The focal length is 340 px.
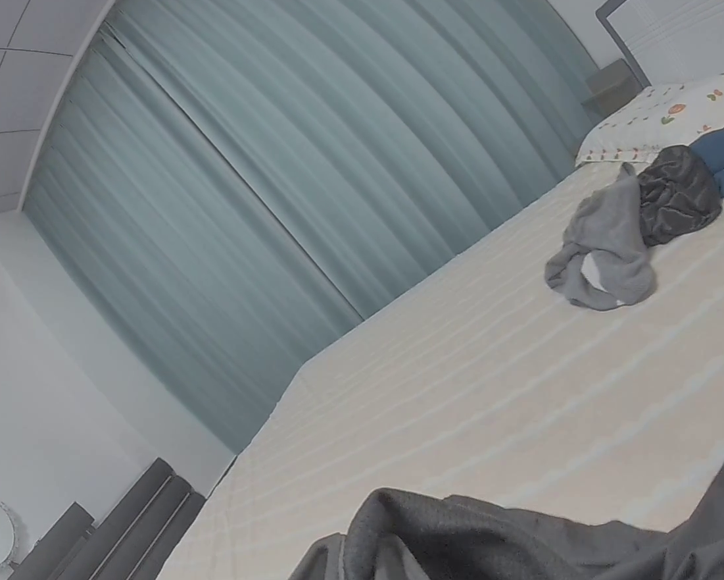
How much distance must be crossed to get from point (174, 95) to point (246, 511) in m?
2.061

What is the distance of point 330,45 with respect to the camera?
147.8 cm

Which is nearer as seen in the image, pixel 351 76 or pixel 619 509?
pixel 619 509

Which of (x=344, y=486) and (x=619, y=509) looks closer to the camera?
(x=619, y=509)

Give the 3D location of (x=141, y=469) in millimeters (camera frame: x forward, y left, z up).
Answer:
(2048, 1698, -1302)

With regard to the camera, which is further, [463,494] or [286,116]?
[286,116]

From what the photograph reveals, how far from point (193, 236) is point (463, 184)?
58.92 inches

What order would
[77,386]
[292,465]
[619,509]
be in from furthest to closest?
[77,386]
[292,465]
[619,509]

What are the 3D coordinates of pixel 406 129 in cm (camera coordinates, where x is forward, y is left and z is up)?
(153.5, -20.2, 74.1)

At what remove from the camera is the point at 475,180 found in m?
1.536

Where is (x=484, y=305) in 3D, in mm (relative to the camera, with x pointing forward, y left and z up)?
(741, -274, -29)

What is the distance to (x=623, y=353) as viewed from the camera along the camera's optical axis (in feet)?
1.110

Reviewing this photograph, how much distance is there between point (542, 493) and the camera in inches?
10.33

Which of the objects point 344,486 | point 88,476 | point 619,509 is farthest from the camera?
point 88,476

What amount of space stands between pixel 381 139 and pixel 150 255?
5.143ft

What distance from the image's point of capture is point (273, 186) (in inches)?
67.98

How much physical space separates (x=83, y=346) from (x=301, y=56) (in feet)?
7.649

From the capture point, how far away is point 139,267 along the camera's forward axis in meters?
2.053

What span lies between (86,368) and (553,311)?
2703 mm

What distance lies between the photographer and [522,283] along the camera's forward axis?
0.704m

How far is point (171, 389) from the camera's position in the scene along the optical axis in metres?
2.358

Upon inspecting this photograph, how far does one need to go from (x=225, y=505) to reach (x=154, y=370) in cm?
204.1

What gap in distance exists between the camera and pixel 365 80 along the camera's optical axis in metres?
1.502
